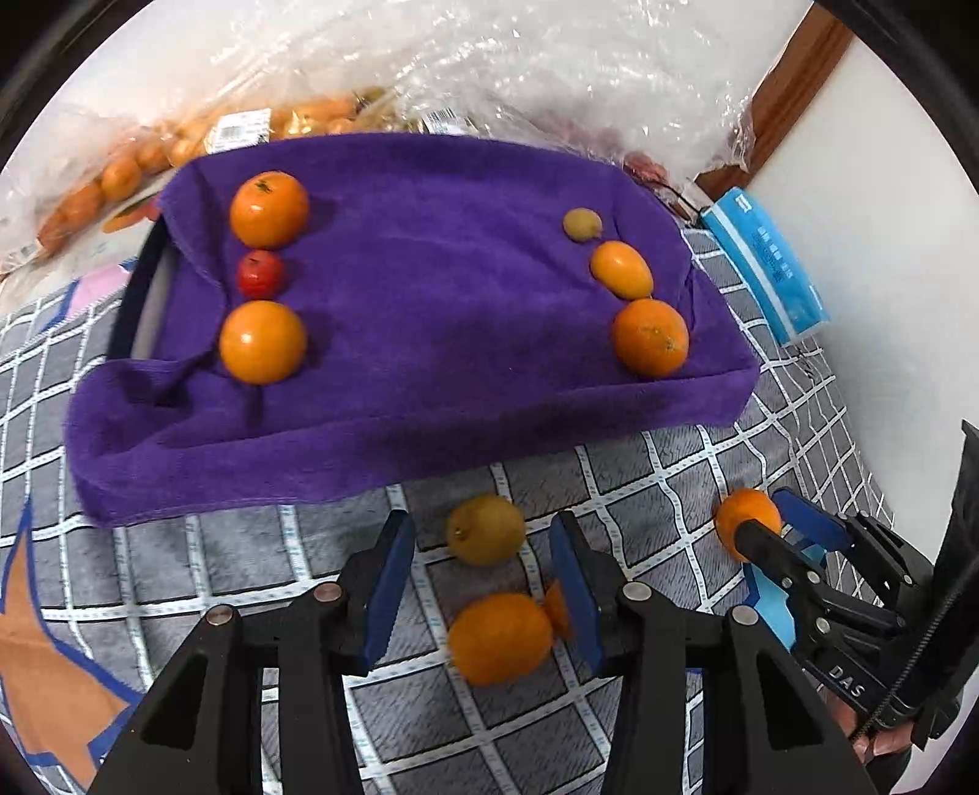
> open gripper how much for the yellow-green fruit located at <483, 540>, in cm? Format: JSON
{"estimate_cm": 2.8}
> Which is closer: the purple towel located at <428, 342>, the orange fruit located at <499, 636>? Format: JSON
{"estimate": "orange fruit"}
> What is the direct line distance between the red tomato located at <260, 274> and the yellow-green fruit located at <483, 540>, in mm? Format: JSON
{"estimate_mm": 146}
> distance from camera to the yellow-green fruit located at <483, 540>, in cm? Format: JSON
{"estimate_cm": 12.2}
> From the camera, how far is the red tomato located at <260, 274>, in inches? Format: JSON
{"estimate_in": 5.4}
